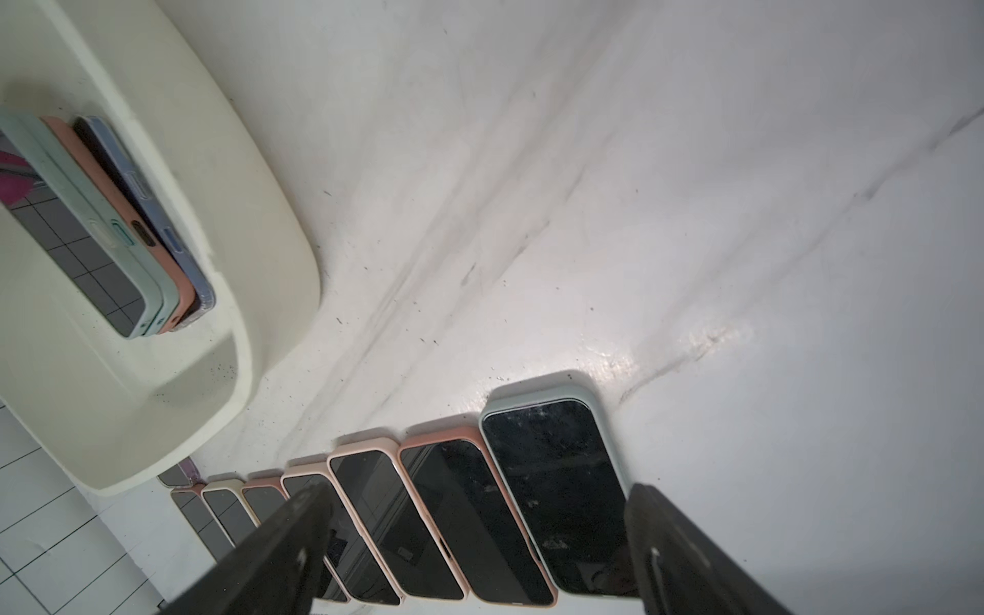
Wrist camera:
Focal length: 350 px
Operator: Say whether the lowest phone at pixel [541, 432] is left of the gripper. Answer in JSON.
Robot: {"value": false}
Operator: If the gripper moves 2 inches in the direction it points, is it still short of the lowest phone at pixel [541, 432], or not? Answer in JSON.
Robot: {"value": true}
